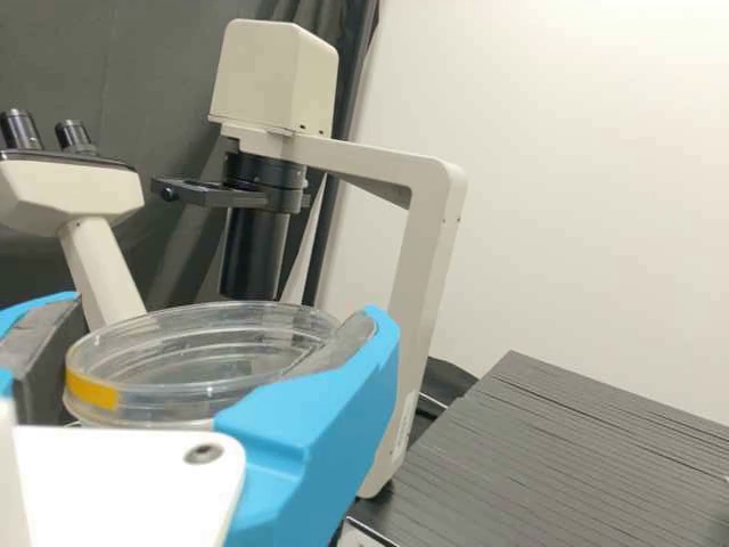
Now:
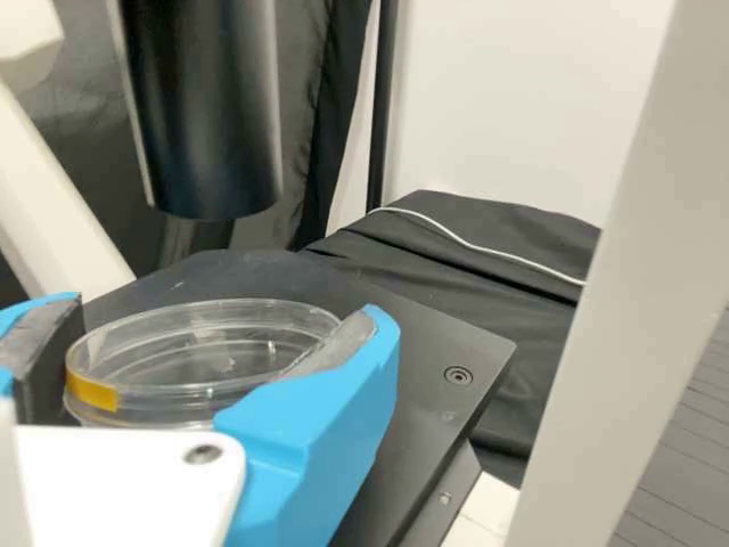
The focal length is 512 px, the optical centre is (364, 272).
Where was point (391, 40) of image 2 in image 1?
[326, 220]
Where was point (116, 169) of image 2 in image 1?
hidden
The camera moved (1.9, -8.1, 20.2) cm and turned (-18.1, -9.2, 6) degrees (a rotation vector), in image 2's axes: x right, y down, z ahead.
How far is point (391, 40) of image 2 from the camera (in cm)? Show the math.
Match in image 1: (326, 220)
Lens distortion: small
With the camera's turn undone = (326, 220) rotated by (18.1, 9.2, -6) degrees = (394, 45)
Shift in y = 45 - 40 = 5 px, too small to triangulate
Estimated depth ~ 87.8 cm
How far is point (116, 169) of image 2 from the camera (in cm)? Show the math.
Match in image 1: hidden, so can't triangulate
Estimated depth ~ 73.4 cm
